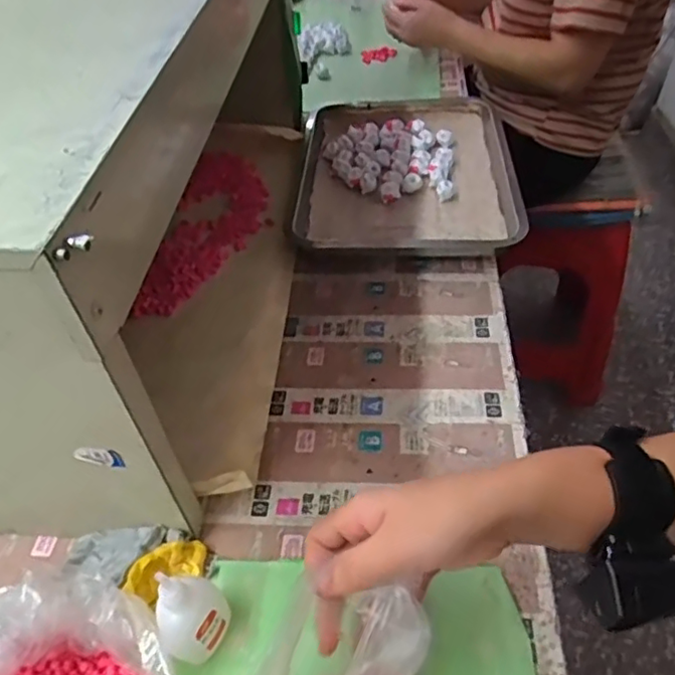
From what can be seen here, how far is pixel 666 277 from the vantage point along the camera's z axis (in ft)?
4.416

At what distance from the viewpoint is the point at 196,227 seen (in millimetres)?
699

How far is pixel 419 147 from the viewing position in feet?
2.488

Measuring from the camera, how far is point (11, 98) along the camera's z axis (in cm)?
35.8

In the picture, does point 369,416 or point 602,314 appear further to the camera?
point 602,314

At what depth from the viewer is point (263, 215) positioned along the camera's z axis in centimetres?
70.4

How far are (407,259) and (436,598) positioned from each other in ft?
1.131

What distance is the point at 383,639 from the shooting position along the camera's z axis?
316mm

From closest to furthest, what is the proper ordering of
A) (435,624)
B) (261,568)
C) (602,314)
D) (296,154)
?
(435,624), (261,568), (296,154), (602,314)

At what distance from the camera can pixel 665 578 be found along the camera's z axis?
1.046 feet

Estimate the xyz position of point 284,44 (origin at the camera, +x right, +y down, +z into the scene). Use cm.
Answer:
(-6.5, -35.5, 72.7)

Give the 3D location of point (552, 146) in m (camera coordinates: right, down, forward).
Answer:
(0.303, -0.269, 0.836)

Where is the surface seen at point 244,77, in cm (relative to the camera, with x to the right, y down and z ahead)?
(-11.4, -31.9, 73.8)

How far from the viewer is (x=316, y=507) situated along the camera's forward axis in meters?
0.463

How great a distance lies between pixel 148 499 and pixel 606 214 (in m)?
0.787

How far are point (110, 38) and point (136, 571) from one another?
36.2cm

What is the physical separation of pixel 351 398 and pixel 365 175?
320 mm

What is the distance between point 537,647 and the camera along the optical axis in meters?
0.382

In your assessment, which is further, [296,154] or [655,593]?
[296,154]

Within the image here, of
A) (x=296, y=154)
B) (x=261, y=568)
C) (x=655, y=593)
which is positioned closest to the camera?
(x=655, y=593)

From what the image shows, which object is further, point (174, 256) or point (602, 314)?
point (602, 314)

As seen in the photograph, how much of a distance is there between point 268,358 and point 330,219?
0.695 feet

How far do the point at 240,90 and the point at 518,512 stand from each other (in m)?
0.624
